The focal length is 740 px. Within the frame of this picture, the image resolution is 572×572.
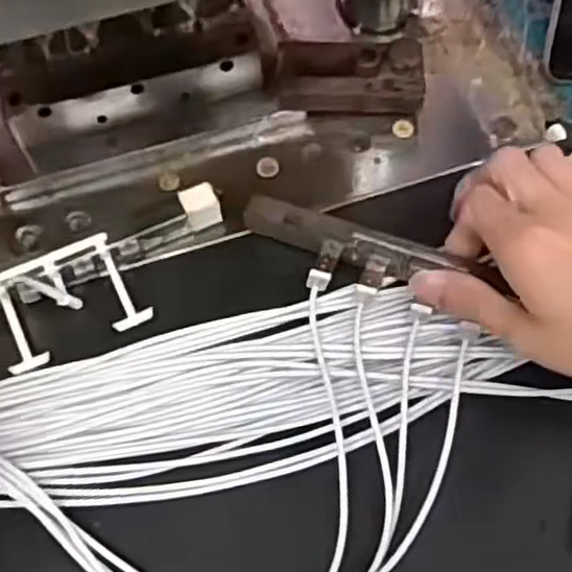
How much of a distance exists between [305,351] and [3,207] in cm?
20.9

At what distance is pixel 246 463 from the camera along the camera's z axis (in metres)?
0.392

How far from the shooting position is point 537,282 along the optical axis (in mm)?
339

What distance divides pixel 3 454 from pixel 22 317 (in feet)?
0.265

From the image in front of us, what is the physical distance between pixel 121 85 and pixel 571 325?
0.283m

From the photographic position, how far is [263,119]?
47.8 cm

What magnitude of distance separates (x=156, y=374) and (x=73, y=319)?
6.5 centimetres

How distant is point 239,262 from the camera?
51.9cm

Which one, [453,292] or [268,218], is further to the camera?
[268,218]

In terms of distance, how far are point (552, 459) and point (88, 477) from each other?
0.248 metres

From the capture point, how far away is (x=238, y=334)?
1.322 ft

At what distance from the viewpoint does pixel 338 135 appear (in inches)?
18.92

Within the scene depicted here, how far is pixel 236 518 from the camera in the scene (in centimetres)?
38.6

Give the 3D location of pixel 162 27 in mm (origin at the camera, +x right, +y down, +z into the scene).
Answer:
(-70, -145, 464)

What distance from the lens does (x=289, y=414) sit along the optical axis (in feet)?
1.281

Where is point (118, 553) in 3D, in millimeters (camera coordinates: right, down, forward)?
(-87, 140, 377)

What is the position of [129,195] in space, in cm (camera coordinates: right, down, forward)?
(-9.3, -5.1, 47.1)

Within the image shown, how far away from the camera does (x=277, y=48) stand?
477 mm

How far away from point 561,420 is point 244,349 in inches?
6.93
